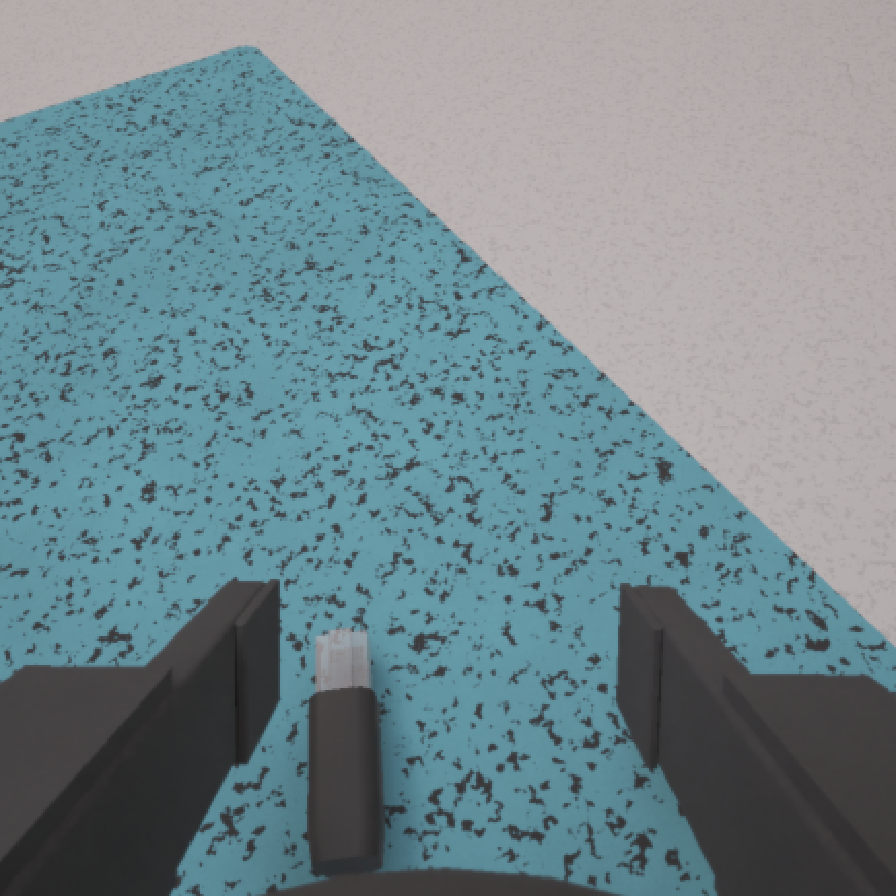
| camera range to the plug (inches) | 6.7 |
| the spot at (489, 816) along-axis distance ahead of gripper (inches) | 0.9 |
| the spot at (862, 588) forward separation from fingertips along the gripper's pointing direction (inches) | 2.2 |
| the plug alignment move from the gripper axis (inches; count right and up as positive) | (-0.8, -1.3) |
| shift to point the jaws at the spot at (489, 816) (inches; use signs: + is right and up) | (0.3, -1.8) |
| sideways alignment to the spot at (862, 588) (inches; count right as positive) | 4.0 |
